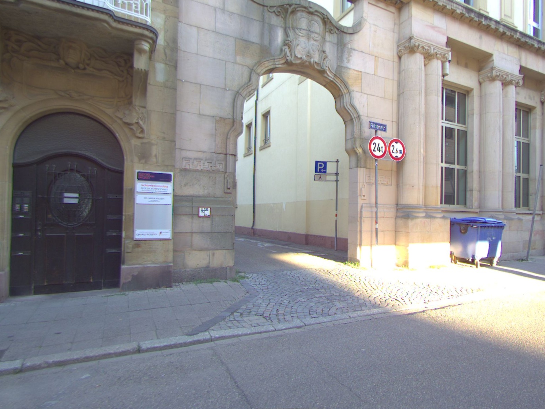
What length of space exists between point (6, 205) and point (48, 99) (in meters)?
1.77

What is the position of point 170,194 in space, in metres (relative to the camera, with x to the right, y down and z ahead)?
(-1.88, -0.18, 6.39)

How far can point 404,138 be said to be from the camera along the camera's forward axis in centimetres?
891

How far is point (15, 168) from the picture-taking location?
18.6ft

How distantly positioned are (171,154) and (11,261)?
9.94 feet

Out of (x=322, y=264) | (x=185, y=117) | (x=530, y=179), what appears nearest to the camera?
(x=185, y=117)

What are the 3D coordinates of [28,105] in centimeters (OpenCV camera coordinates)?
(-384, -150, 558)

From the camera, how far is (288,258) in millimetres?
9404

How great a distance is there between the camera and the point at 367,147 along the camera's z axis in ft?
28.0

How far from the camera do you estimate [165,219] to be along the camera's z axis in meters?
6.34

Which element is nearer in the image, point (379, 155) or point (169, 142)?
point (169, 142)

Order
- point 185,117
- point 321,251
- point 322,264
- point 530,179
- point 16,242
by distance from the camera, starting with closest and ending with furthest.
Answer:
point 16,242 → point 185,117 → point 322,264 → point 321,251 → point 530,179

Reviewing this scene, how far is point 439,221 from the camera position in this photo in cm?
912

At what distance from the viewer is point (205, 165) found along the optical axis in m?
7.12

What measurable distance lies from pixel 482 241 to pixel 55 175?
10159mm

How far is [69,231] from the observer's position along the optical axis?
19.9 feet

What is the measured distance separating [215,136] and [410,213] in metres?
5.37

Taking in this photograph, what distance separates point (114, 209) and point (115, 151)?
3.32ft

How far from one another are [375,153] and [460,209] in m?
4.00

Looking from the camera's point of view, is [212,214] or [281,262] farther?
[281,262]

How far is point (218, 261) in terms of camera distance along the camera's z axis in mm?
7023

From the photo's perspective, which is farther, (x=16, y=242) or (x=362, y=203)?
(x=362, y=203)

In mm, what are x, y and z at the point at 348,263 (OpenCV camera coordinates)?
(2009, 1479, 8657)
